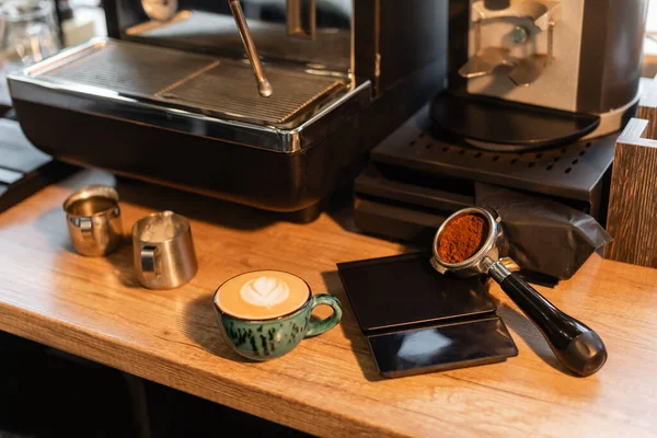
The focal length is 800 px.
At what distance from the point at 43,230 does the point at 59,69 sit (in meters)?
0.20

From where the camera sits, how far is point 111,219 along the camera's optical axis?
0.88 metres

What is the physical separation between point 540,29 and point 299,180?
307 mm

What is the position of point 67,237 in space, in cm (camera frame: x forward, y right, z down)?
(94, -31, 2)

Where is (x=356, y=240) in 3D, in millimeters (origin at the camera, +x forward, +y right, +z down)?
(916, 32, 25)

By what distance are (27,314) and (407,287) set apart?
0.38 m

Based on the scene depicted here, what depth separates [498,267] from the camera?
0.76 meters

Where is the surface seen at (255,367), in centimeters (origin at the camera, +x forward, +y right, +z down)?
(72, -7, 13)

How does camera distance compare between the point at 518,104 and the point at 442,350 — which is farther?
the point at 518,104

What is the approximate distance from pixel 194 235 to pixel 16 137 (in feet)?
1.14

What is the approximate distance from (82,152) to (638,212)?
2.08 feet

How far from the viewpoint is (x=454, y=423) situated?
65 cm

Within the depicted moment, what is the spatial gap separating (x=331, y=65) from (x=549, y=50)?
0.25 m

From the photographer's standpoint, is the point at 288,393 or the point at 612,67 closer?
the point at 288,393

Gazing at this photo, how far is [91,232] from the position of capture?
0.88m

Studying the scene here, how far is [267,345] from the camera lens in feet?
2.30

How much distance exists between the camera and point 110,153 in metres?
0.93

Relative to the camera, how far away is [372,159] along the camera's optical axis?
90 cm

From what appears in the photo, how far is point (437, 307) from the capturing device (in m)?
0.76

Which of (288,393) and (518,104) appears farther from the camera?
(518,104)

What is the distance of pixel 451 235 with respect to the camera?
81 cm
